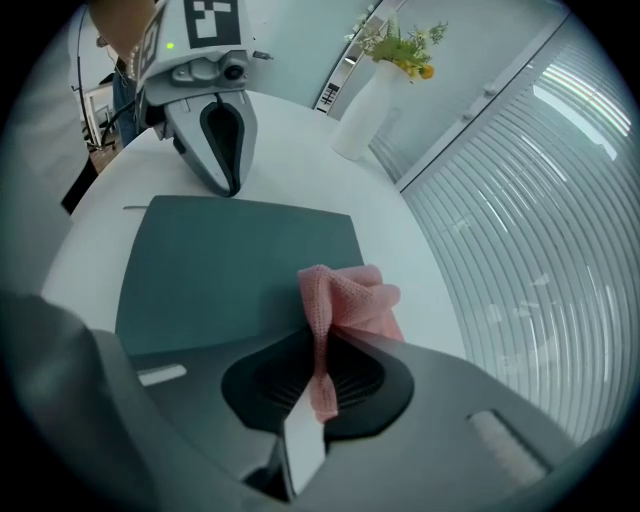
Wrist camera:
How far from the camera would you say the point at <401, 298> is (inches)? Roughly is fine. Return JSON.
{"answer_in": 7}
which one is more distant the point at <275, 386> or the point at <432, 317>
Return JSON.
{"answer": "point at <432, 317>"}
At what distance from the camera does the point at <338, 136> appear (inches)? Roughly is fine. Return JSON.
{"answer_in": 12}
